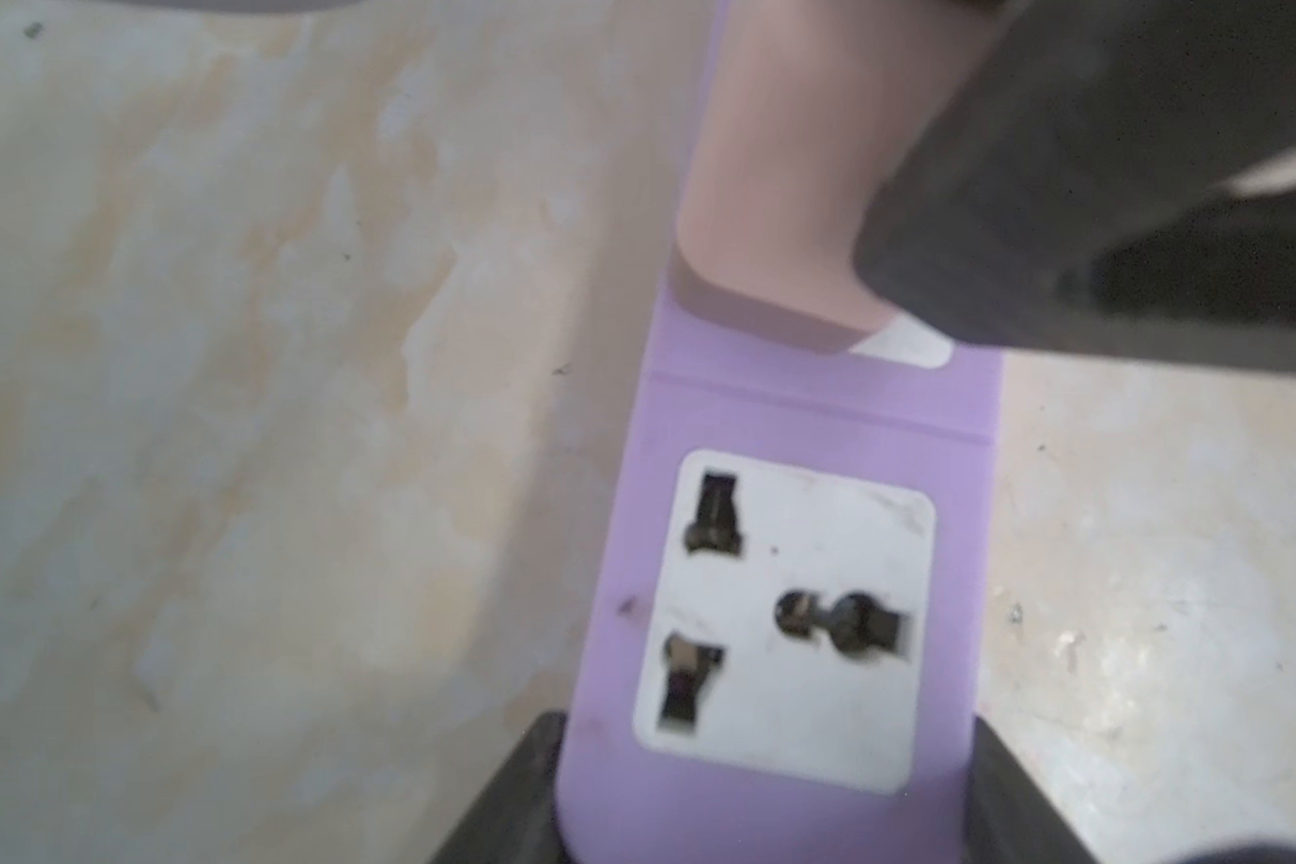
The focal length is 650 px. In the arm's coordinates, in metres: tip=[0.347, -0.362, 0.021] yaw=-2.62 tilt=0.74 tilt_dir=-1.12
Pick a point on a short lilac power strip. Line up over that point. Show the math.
Short lilac power strip: pixel (825, 825)
Going straight down, the gripper lands at: (729, 707)
Gap right in the image ≈ 0.008 m
Gap up in the image ≈ -0.004 m
Image right, in the arm's axes = (cos(yaw), sin(yaw)) = (cos(-2.62), sin(-2.62)) = (-0.867, -0.498)
Image up, in the arm's axes = (-sin(yaw), cos(yaw)) = (0.498, -0.867)
Move = gap right × image right + gap up × image up = 0.008 × (-0.867, -0.498) + (-0.004) × (0.498, -0.867) = (-0.009, -0.001) m
Target = tip + move = (0.347, -0.362) + (-0.009, -0.001) = (0.338, -0.363) m
Length of the move = √((-0.009)² + (-0.001)²) = 0.009 m
Already lined up (within 0.02 m)? 0.009 < 0.02, so yes
